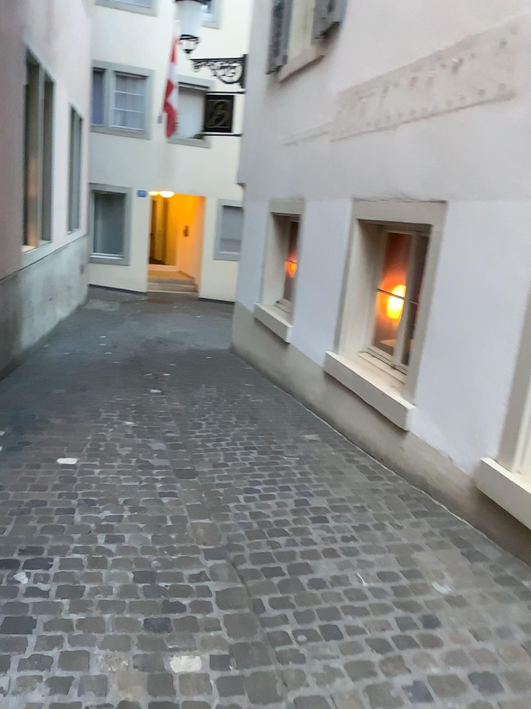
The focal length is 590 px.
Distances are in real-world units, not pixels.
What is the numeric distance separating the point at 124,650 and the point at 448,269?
237cm

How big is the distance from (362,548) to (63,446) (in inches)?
78.1

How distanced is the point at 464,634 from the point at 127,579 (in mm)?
1216

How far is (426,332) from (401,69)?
5.58 ft

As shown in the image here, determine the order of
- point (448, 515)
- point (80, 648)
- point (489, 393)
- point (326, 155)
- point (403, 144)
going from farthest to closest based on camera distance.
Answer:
point (326, 155) > point (403, 144) > point (448, 515) > point (489, 393) > point (80, 648)

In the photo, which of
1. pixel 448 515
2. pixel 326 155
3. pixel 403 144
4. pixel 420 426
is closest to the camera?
pixel 448 515

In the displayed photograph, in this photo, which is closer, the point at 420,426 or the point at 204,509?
the point at 204,509

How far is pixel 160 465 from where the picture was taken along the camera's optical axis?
11.4 feet

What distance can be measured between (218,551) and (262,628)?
55 centimetres

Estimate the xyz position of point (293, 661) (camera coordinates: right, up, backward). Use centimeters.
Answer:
(9, -98, -184)

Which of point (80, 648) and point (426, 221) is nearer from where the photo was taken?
point (80, 648)

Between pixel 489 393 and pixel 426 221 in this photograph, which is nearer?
pixel 489 393

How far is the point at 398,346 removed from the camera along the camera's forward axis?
4219mm

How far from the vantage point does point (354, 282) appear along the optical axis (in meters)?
4.47

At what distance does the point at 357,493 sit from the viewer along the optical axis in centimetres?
323

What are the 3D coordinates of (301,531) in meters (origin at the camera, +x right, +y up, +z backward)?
(0.17, -0.86, -2.73)

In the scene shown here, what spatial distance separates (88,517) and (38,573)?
521 mm

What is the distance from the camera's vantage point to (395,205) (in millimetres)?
3764

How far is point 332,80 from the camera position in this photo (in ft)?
16.0

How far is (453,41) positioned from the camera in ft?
10.4

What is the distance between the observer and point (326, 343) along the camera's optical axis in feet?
15.8

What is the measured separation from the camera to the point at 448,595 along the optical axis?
2.23 metres

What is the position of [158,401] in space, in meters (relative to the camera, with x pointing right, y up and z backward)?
(-0.90, -0.46, -4.94)
